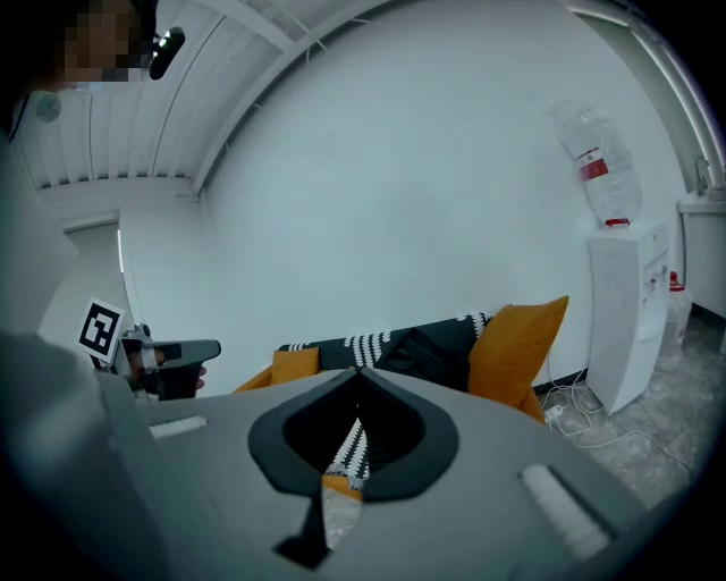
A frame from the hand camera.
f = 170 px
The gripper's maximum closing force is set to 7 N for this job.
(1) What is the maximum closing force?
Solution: The maximum closing force is 7 N.
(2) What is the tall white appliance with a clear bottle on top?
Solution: A water dispenser.
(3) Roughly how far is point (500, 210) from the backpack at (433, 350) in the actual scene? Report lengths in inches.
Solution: 30
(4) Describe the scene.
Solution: A fisheye view from a gripper shows a room with pale walls, a white ribbed ceiling and a grey floor. Against the wall is a sofa with mustard cushions, a black and white patterned cover and a dark bag, with a white appliance to its right. On the left, a person with a blurred face is partly in view, near another gripper device with a black and white square marker.
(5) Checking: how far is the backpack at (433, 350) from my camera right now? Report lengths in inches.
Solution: 24
